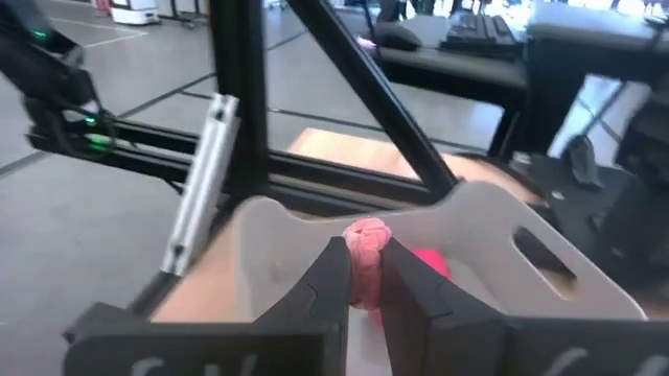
Along the camera's viewing axis, pixel x=284, y=126 is 2.31 meters out.
Pixel x=130, y=40 appears at a camera distance of 4.01 meters.
The distance between the lens and pixel x=240, y=352 is 0.03 meters.
Pixel x=590, y=242 appears at a camera distance of 0.29 meters.
Measured from the camera, pixel x=444, y=125 is 2.35 meters away.
Pixel x=17, y=301 appears at a camera distance of 1.17 meters.
The distance between the camera and pixel x=151, y=75 comes out to 3.10 meters.
